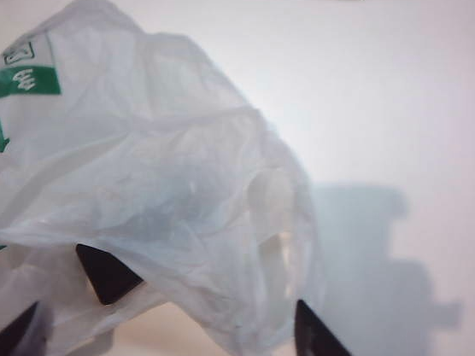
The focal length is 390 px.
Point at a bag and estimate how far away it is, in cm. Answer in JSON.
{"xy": [102, 137], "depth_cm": 26.5}
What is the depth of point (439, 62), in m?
0.36
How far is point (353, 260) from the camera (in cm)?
34.0
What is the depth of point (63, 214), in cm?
24.8
